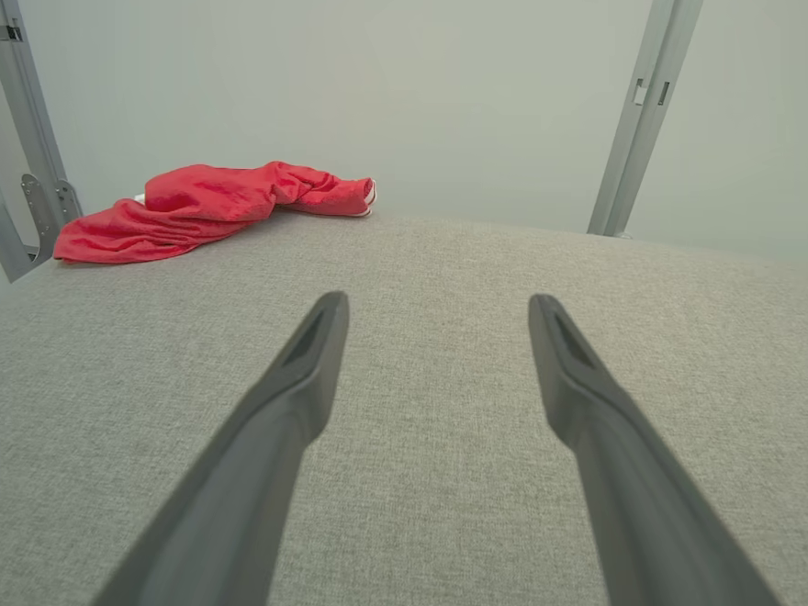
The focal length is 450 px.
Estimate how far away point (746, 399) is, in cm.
27.1
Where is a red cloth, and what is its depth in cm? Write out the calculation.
Pixel: (207, 200)
Edges: (58, 238), (337, 177)
Apparent size = sqrt((337 - 58)^2 + (238 - 177)^2) = 286 px
True size ≈ 25.7 cm
Depth = focal length * true size / apparent size = 450 * 25.7 / 286 = 40.4 cm
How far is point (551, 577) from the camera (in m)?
0.185
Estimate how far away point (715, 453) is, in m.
0.237
